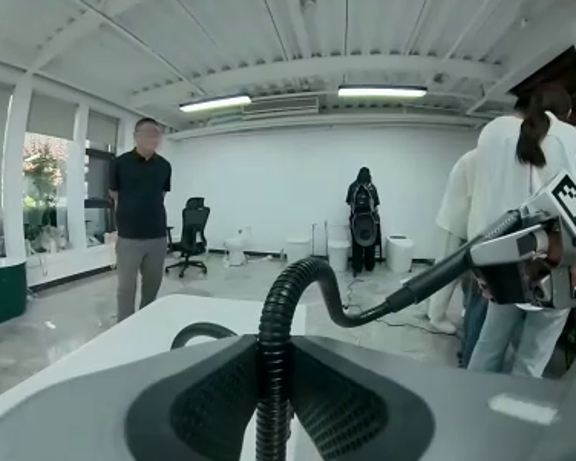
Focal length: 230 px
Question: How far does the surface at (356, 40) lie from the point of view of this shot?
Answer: 207 cm

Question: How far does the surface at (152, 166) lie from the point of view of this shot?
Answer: 147 cm

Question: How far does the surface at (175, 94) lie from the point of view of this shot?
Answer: 282 cm

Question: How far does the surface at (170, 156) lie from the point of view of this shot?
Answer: 434 cm

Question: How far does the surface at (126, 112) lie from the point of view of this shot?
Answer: 313 cm

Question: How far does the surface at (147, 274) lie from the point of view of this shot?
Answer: 158 cm

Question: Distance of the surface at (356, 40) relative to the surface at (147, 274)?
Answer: 311 cm

